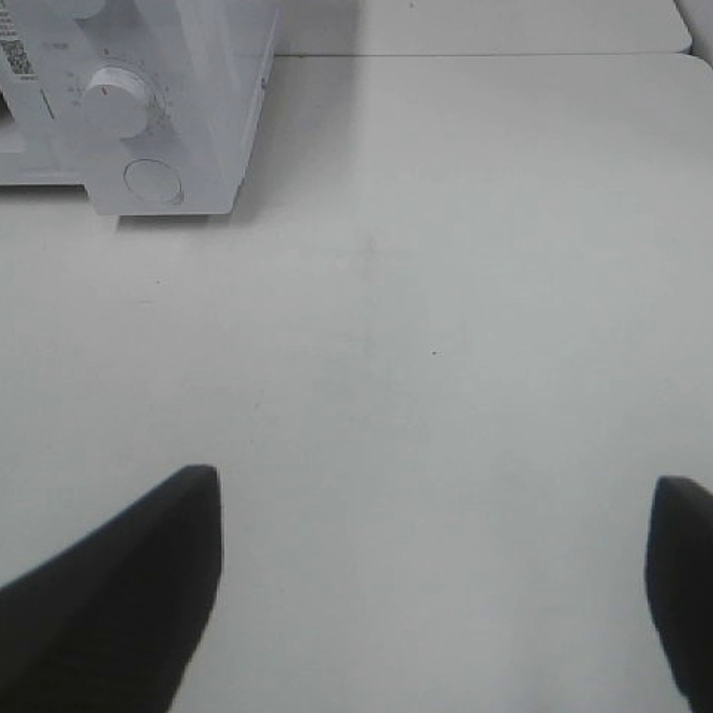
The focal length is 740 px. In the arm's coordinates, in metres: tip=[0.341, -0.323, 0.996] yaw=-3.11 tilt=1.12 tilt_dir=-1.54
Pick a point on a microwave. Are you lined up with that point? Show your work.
Microwave: at (127, 100)
Where the gripper would land if it went straight down: below the picture
Offset right in the picture ≈ -0.172 m
Offset up in the picture ≈ 0.324 m
Picture right, in the arm's axes = (cos(yaw), sin(yaw)) = (cos(-3.11), sin(-3.11)) = (-1.000, -0.032)
Picture up, in the arm's axes = (-sin(yaw), cos(yaw)) = (0.032, -1.000)
Move = offset right * picture right + offset up * picture up = -0.172 * (-1.000, -0.032) + 0.324 * (0.032, -1.000) = (0.182, -0.318) m
Target = tip + move = (0.341, -0.323) + (0.182, -0.318) = (0.523, -0.641) m
Distance to move = sqrt(0.182^2 + (-0.318)^2) = 0.366 m
Lined up (within 0.02 m)? 0.366 >= 0.02, so no
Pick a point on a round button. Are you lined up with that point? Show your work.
Round button: at (153, 181)
Where the gripper would land if it went straight down: below the picture
Offset right in the picture ≈ -0.178 m
Offset up in the picture ≈ 0.339 m
Picture right, in the arm's axes = (cos(yaw), sin(yaw)) = (cos(-3.11), sin(-3.11)) = (-1.000, -0.032)
Picture up, in the arm's axes = (-sin(yaw), cos(yaw)) = (0.032, -1.000)
Move = offset right * picture right + offset up * picture up = -0.178 * (-1.000, -0.032) + 0.339 * (0.032, -1.000) = (0.189, -0.333) m
Target = tip + move = (0.341, -0.323) + (0.189, -0.333) = (0.530, -0.656) m
Distance to move = sqrt(0.189^2 + (-0.333)^2) = 0.383 m
Lined up (within 0.02 m)? 0.383 >= 0.02, so no
